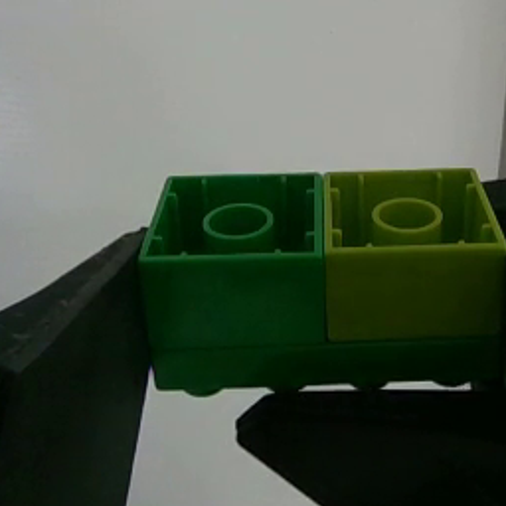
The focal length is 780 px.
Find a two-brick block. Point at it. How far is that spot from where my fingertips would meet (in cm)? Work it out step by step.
Where the fingertips would meet: at (326, 249), depth ≈ 14.9 cm
Two-brick block: at (285, 281), depth ≈ 13.1 cm
Forward = object depth − fingertip depth = 13.1 − 14.9 = -1.8 cm
Right of the fingertips ≈ -0.6 cm
Down from the fingertips ≈ 0.3 cm
Straight-line distance = √(forward² + right² + down²) = √((-1.8)² + (-0.6)² + 0.3²) = 1.9 cm
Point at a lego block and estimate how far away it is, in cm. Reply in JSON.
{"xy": [418, 246], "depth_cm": 13.2}
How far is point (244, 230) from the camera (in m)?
0.147
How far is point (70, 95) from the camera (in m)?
0.344
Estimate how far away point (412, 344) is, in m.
0.138
